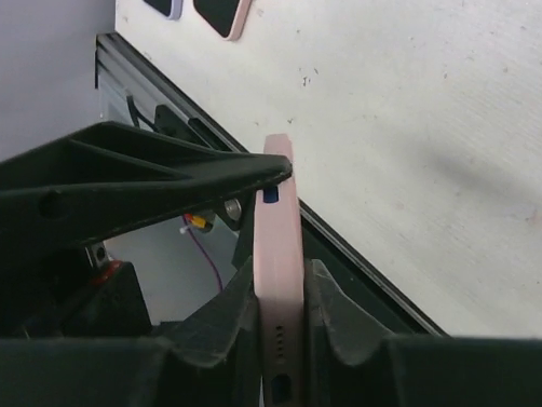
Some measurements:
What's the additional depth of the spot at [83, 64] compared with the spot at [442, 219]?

Looks like 368 millimetres.

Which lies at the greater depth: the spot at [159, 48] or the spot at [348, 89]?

The spot at [159, 48] is the more distant one.

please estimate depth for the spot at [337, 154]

It's 378 millimetres away.

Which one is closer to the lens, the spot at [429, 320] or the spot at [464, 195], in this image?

Should be the spot at [464, 195].

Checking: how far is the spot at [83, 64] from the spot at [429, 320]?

approx 628 millimetres

